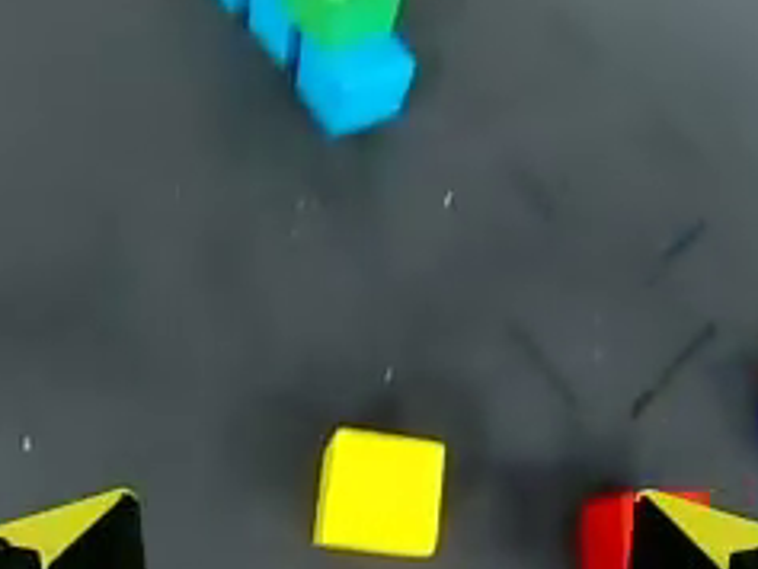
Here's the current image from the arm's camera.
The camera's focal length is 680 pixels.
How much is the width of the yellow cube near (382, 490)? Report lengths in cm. 3.3 centimetres
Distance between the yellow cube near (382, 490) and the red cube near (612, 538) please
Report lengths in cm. 7.2 centimetres
